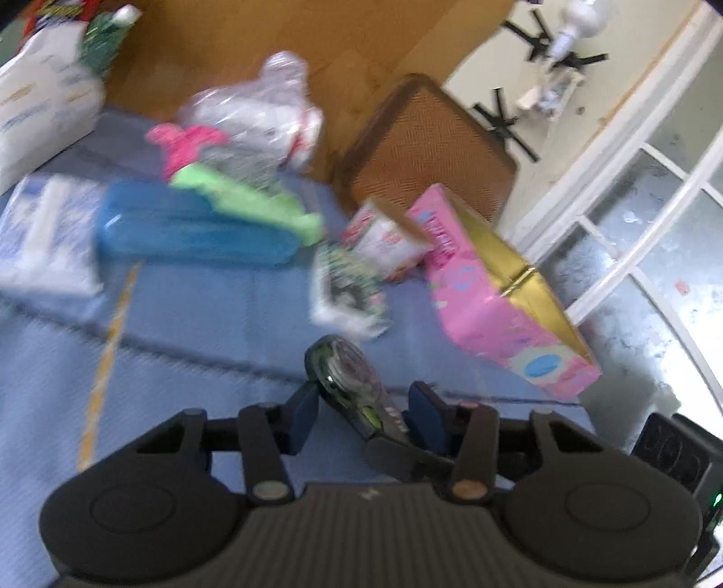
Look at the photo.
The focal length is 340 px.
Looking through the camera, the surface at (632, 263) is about 20.6 inches away.
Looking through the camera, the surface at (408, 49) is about 15.0 inches away.
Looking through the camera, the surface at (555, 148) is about 23.7 inches away.
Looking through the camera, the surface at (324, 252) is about 10.2 inches away.
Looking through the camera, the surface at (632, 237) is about 21.7 inches away.
